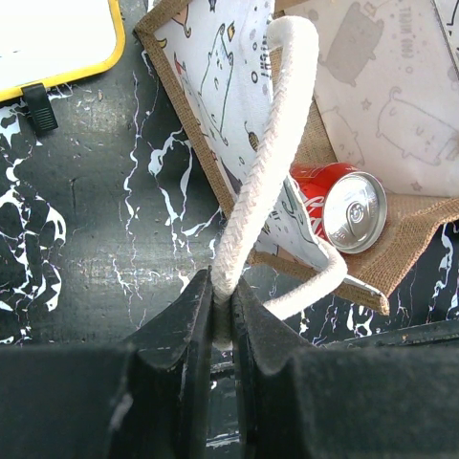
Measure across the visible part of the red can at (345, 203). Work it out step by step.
True size ≈ 6.0 cm
Endpoints: (330, 164), (364, 250)
Apparent size = √((364 − 330)² + (250 − 164)²) = 92 px
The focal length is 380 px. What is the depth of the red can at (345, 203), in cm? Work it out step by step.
Distance from the camera = focal length × true size ÷ apparent size = 380 × 6.0 ÷ 92 = 24.8 cm
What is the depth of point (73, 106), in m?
0.267
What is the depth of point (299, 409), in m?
0.031
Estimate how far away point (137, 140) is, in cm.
28.9
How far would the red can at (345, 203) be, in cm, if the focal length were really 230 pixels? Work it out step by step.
Distance from the camera = focal length × true size ÷ apparent size = 230 × 6.0 ÷ 92 = 15.0 cm
